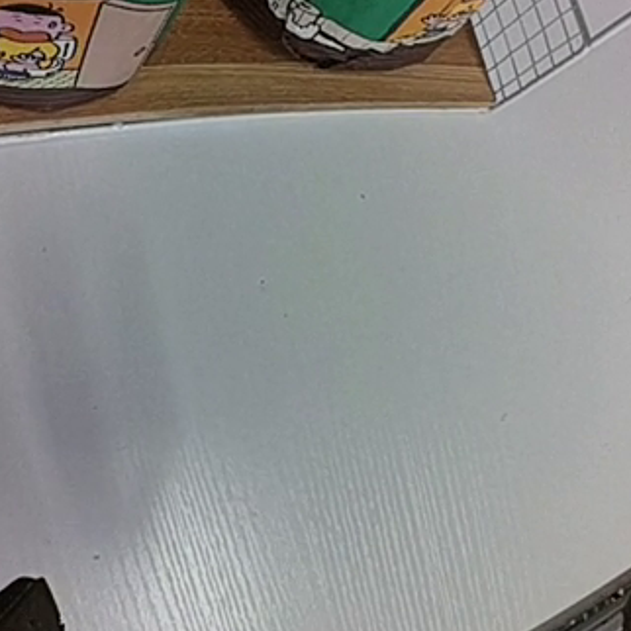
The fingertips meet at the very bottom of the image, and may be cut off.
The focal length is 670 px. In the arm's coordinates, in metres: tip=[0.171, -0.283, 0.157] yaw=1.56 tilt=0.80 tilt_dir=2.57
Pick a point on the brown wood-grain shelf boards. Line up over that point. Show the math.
Brown wood-grain shelf boards: pixel (185, 69)
Where the gripper would land: (139, 508)
Gap right in the picture ≈ 0.005 m
Gap up in the picture ≈ 0.169 m
Picture right, in the arm's axes = (cos(yaw), sin(yaw)) = (cos(1.56), sin(1.56)) = (0.011, 1.000)
Picture up, in the arm's axes = (-sin(yaw), cos(yaw)) = (-1.000, 0.011)
Move = gap right × picture right + gap up × picture up = 0.005 × (0.011, 1.000) + 0.169 × (-1.000, 0.011) = (-0.169, 0.007) m
Target = tip + move = (0.171, -0.283) + (-0.169, 0.007) = (0.002, -0.276) m
Distance to move = √((-0.169)² + 0.007²) = 0.169 m
Lined up to begin with (within 0.02 m)? 0.169 ≥ 0.02, so no
